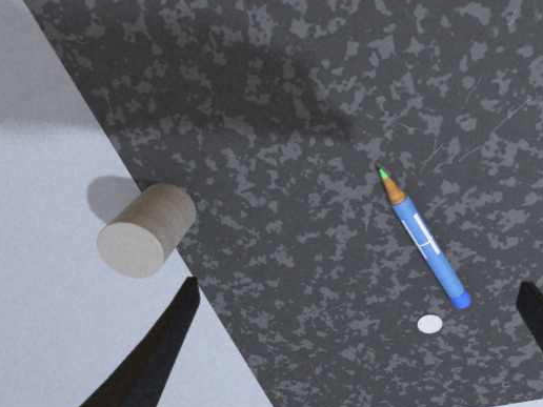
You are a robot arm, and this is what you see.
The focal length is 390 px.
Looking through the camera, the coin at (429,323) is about 29.0 centimetres away.
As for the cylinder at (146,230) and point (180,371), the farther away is point (180,371).
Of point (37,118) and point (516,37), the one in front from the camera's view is point (516,37).
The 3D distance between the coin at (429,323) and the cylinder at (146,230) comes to 21.5 centimetres.
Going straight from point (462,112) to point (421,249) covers 9.3 centimetres.
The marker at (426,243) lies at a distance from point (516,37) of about 13.2 centimetres.
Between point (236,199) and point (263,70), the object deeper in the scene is point (236,199).
